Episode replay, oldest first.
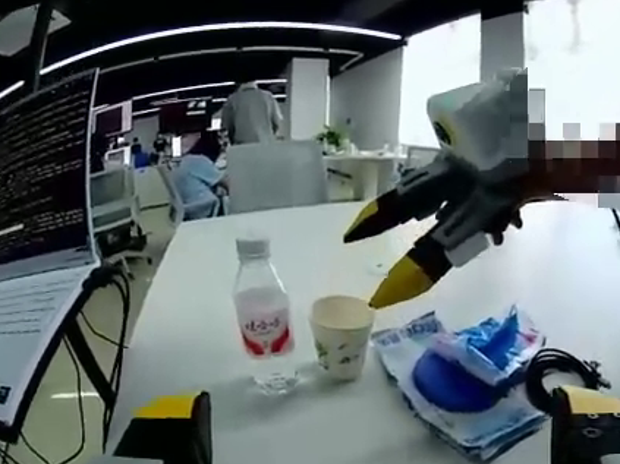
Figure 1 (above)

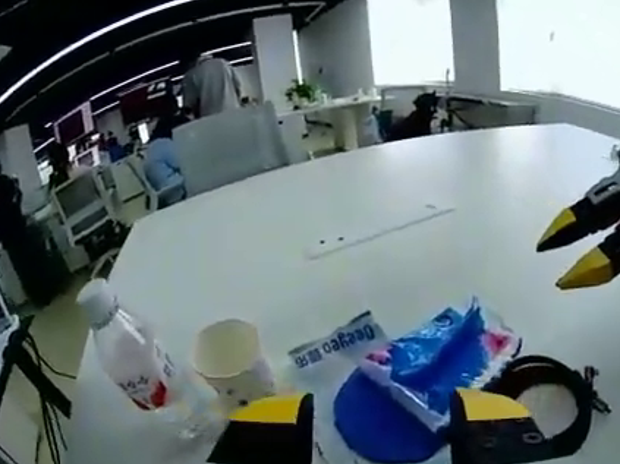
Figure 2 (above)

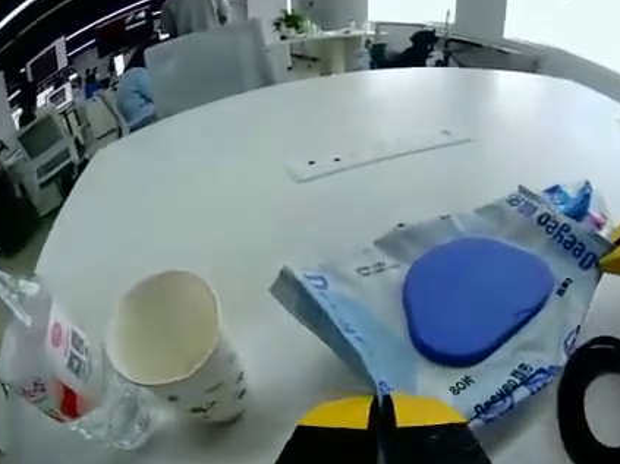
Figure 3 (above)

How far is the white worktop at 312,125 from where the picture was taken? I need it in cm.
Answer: The distance from the camera to the white worktop at 312,125 is 52.9 cm.
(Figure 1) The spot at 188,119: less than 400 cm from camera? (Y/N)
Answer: Y
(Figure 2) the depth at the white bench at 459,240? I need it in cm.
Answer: Seen from the camera, the white bench at 459,240 lies at a depth of 45.7 cm.
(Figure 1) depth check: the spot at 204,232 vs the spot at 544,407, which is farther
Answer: Of the spot at 204,232 and the spot at 544,407, the more distant from the viewpoint is the spot at 204,232.
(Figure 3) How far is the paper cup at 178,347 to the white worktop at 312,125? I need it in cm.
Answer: A string stretched from the paper cup at 178,347 to the white worktop at 312,125 would measure 45.1 cm.
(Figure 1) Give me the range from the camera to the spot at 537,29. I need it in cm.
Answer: In camera coordinates, the spot at 537,29 has a depth of 193.0 cm.
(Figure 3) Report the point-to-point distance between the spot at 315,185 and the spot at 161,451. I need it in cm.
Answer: Between the spot at 315,185 and the spot at 161,451, the distance is 31.1 cm.
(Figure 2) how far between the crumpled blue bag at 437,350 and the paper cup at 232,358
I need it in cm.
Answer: From the crumpled blue bag at 437,350 to the paper cup at 232,358 it is 18.9 cm.
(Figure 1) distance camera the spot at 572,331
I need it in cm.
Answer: The spot at 572,331 lies at roughly 33.7 cm from the camera.
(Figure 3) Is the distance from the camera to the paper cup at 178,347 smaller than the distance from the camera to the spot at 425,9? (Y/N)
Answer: Y
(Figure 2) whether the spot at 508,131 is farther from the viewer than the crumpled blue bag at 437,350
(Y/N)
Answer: Y
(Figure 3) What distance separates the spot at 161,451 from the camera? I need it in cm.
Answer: The photo places the spot at 161,451 at a depth of 15.3 cm.
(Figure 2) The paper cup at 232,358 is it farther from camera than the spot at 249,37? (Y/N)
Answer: N
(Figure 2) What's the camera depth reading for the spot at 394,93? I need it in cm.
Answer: From the lens, the spot at 394,93 is about 275.2 cm away.
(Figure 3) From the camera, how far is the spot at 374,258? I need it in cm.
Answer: The photo places the spot at 374,258 at a depth of 17.8 cm.
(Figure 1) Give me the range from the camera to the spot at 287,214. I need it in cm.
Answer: The spot at 287,214 is at a depth of 103.2 cm.
